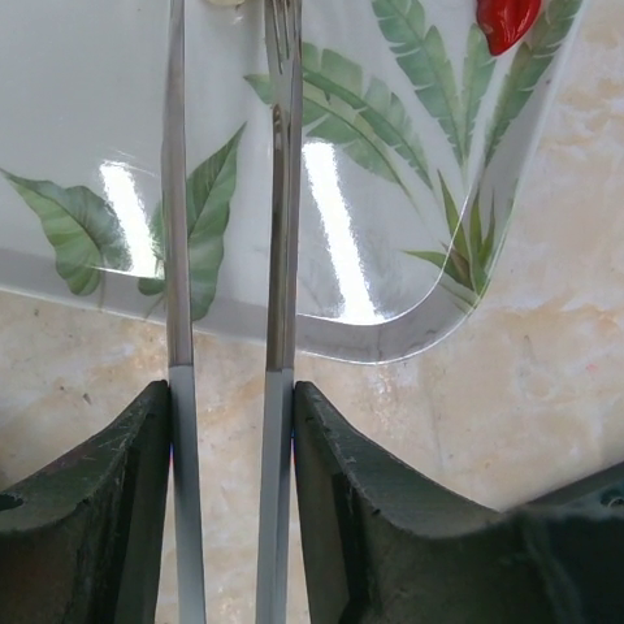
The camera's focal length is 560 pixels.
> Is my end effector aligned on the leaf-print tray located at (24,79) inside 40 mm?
No.
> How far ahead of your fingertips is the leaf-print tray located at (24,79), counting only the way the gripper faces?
About 11.1 cm.
